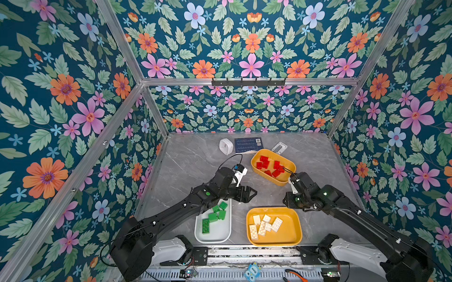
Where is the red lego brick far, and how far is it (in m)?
(264, 159), 1.052 m
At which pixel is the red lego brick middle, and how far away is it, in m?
(276, 163), 1.035 m
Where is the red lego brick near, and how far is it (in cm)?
(275, 173), 100.9 cm
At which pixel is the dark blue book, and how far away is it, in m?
(242, 145), 1.139 m
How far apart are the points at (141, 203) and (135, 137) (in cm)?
36.8
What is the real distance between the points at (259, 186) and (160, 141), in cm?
76.6
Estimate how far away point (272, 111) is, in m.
1.123
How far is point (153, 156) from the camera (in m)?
1.114
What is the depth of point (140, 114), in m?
0.973
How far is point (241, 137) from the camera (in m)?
1.214
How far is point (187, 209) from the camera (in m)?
0.517
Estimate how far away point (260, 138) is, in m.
1.181
